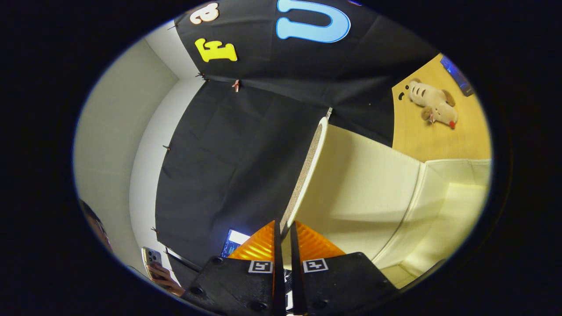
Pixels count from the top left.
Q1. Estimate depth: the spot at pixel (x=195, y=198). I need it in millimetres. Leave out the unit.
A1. 898

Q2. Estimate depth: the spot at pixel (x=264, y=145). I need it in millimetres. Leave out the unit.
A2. 903

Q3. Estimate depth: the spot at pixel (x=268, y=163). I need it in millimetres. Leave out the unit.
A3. 886

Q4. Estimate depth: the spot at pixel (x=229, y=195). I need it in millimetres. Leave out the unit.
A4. 884

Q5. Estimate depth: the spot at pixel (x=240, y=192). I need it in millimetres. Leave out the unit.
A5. 881

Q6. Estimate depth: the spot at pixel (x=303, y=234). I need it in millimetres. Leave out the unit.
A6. 108

